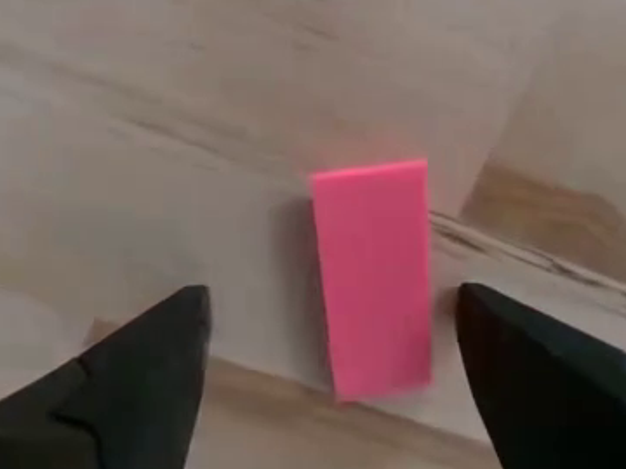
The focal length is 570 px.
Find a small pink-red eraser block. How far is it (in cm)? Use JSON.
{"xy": [369, 200], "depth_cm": 9.6}
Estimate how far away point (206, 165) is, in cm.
9.7
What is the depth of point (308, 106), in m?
0.094
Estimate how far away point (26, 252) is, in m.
0.102
